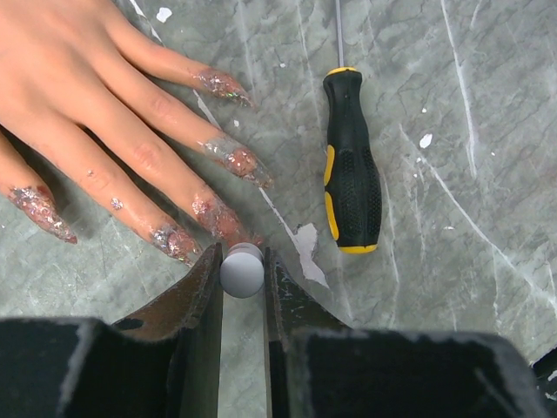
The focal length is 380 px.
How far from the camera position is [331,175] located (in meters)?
0.171

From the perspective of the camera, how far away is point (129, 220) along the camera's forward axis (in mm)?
149

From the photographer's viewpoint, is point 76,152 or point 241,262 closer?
point 241,262

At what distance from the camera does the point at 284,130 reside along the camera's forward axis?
18.4 cm

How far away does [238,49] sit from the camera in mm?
180

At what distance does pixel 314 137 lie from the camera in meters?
0.186

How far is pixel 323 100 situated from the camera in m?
0.186

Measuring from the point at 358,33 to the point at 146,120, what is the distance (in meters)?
0.112

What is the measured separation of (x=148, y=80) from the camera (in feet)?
0.520

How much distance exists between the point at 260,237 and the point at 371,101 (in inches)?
3.44

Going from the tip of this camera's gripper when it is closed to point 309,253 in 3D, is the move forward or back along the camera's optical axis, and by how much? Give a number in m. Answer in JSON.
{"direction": "forward", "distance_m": 0.038}

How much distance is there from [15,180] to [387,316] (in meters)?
0.182

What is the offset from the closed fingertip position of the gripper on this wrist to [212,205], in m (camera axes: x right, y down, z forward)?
(-0.016, -0.020, 0.011)

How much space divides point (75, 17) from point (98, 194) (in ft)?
0.229

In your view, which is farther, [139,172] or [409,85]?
[409,85]

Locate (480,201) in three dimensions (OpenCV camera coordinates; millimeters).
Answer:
(106, -4, 200)

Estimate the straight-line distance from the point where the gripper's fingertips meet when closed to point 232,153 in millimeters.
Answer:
45

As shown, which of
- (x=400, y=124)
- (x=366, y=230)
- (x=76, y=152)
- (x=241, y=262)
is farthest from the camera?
(x=400, y=124)

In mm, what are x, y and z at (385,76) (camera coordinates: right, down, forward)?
(54, -67, 191)

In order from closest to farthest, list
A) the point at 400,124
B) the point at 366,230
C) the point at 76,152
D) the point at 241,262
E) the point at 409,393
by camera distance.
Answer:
the point at 409,393, the point at 241,262, the point at 76,152, the point at 366,230, the point at 400,124

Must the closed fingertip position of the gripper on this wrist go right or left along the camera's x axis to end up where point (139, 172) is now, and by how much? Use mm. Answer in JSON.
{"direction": "left", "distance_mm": 46}

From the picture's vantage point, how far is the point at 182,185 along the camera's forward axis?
0.514 feet

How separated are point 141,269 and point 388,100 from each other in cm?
14.7

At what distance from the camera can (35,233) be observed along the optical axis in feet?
0.546

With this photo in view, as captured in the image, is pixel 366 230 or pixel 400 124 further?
pixel 400 124

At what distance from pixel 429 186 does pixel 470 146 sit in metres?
0.031

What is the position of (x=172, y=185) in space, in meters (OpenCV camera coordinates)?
(-0.044, -0.010, 0.156)
